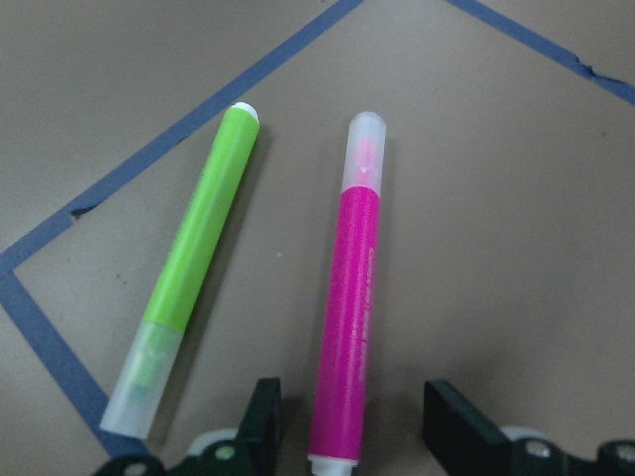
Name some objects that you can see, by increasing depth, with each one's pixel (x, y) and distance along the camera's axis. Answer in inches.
- pink marker: [335, 439]; 5.4 in
- green marker: [131, 410]; 5.7 in
- blue tape: [85, 395]; 6.3 in
- blue tape: [53, 226]; 7.5 in
- blue tape: [528, 36]; 8.6 in

